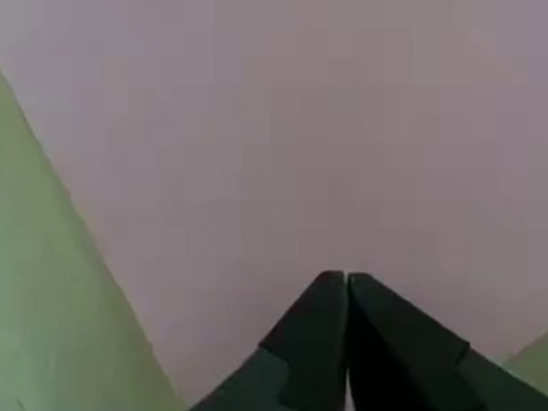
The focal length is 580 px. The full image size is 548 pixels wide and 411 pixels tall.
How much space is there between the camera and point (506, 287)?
11.4 centimetres

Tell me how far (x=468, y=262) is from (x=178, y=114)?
0.067m

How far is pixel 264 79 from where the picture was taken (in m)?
0.123

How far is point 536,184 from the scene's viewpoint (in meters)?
0.116

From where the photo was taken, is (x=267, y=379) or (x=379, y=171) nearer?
(x=267, y=379)

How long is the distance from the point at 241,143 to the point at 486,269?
5.6 cm

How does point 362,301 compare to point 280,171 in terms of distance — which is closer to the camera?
point 362,301

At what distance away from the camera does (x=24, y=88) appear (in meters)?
0.126

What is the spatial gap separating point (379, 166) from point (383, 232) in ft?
0.045

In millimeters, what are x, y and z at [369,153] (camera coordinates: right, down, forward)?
(20, -11, 119)

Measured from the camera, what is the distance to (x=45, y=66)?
126 mm

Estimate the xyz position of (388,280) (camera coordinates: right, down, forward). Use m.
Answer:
(0.023, 0.015, 0.116)

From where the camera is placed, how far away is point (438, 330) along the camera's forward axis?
79 mm

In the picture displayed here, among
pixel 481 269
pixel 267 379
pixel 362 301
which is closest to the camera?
pixel 267 379

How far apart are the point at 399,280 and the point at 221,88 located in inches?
2.15

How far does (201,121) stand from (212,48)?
1.6cm

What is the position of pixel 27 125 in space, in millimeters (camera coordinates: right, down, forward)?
(-53, -17, 125)

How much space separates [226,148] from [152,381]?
5.0 cm

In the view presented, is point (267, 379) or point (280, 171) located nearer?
point (267, 379)

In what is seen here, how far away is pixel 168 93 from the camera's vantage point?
124mm

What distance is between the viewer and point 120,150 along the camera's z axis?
0.123m

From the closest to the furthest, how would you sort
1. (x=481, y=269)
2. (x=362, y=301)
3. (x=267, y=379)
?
(x=267, y=379), (x=362, y=301), (x=481, y=269)

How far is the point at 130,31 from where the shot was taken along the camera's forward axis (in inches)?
4.96
